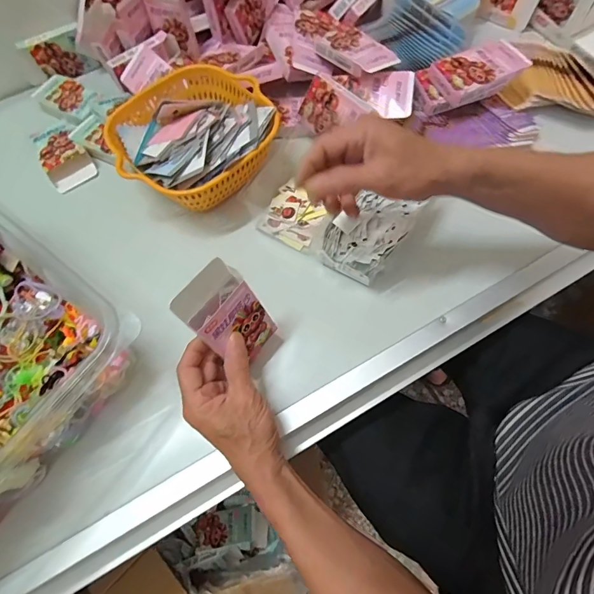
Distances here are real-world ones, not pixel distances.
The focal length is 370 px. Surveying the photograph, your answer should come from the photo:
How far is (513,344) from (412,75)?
401 millimetres

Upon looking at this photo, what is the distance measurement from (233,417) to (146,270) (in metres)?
0.254

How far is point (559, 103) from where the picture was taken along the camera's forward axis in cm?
54.5

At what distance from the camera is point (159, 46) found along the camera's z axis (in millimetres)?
594

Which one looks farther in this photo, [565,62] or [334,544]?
[565,62]

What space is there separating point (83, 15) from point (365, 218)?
1.875 feet

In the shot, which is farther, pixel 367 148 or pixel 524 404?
pixel 524 404

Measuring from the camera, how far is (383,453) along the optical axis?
0.496 metres

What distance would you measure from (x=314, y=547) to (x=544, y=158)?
1.271 ft

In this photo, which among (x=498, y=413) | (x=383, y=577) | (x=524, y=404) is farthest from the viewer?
(x=498, y=413)

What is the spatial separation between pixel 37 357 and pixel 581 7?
3.076 ft

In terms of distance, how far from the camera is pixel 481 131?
1.700ft

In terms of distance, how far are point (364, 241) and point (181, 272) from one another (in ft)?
0.795

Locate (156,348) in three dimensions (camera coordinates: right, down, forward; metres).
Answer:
(-0.174, 0.064, 0.456)

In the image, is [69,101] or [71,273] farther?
[69,101]

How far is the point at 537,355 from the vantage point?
47.9 centimetres

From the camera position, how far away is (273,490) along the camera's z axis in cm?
32.3

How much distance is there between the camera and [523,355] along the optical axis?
49.0 cm

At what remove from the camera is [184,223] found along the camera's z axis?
20.31 inches

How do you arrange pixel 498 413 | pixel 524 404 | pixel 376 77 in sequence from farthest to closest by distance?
pixel 376 77
pixel 498 413
pixel 524 404

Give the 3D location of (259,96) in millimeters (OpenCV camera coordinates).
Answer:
(-50, -269, 491)

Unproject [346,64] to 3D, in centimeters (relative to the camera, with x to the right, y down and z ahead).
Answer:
(7.0, -32.6, 51.4)

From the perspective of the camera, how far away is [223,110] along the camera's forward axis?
0.508 meters
